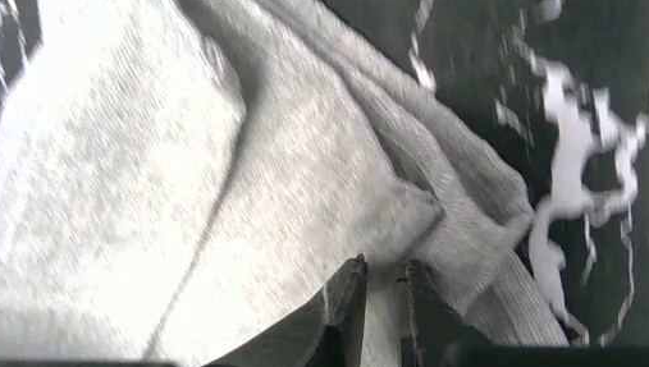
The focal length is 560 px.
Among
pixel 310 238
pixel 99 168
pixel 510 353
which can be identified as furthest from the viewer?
pixel 99 168

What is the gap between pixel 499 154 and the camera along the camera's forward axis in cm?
13.0

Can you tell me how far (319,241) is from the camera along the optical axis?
0.520 ft

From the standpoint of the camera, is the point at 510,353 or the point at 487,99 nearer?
the point at 510,353

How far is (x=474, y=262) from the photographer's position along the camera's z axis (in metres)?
0.137

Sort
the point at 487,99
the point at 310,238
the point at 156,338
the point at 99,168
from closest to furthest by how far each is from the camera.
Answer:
the point at 487,99, the point at 310,238, the point at 99,168, the point at 156,338

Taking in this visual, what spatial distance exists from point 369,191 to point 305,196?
0.064 ft

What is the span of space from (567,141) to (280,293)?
0.096m

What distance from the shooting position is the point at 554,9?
113 millimetres

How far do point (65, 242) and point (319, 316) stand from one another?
129 mm

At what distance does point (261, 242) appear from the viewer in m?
0.168

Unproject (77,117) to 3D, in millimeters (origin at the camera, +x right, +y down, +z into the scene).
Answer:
(-72, -19, 176)

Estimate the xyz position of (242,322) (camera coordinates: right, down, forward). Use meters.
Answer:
(-0.026, 0.046, 0.185)

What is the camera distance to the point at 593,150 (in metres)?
0.119

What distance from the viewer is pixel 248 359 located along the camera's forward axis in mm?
82

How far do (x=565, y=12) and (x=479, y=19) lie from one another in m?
0.018

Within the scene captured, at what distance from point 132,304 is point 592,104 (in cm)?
16.2

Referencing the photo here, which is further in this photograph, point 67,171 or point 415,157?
point 67,171

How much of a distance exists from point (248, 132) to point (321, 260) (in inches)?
1.62

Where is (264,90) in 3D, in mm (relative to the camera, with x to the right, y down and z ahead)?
(-15, -24, 149)

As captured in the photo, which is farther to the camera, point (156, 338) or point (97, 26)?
point (156, 338)

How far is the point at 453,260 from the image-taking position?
0.139 m

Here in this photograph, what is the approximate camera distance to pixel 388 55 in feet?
0.441
